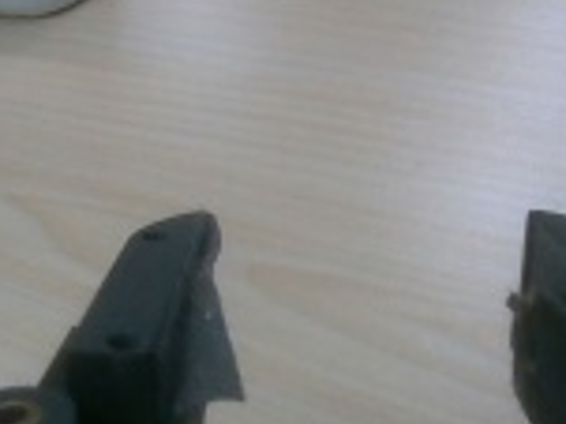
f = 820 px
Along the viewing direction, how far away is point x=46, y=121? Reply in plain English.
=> Relative to the camera, point x=46, y=121 sits at a depth of 292mm.
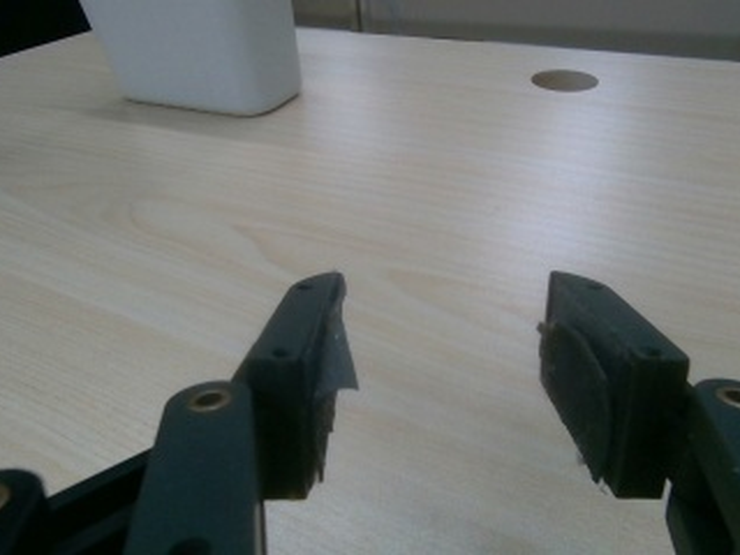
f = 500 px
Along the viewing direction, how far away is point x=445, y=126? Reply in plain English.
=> Relative to the camera, point x=445, y=126 sits at a depth of 325mm.
